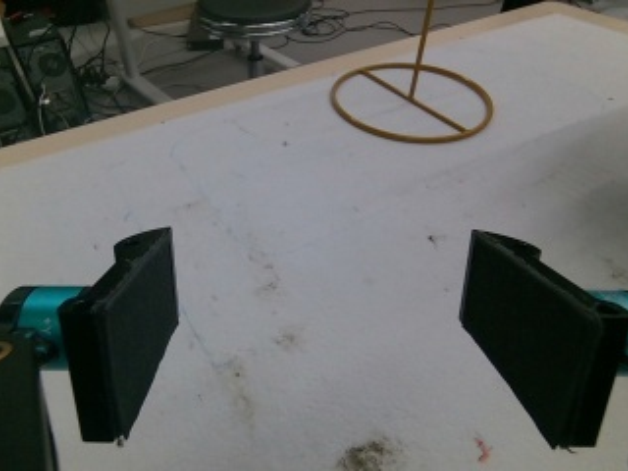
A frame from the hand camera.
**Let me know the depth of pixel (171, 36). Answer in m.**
The camera is 2.147 metres from pixel (171, 36).

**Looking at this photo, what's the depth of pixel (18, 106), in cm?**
Around 122.0 centimetres.

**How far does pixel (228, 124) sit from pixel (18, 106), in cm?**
They're about 119.2 centimetres apart.

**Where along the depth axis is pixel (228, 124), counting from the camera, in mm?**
About 402 millimetres.

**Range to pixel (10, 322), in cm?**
It's roughly 7.2 centimetres from the lens.

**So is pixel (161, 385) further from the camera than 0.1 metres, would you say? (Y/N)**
Y

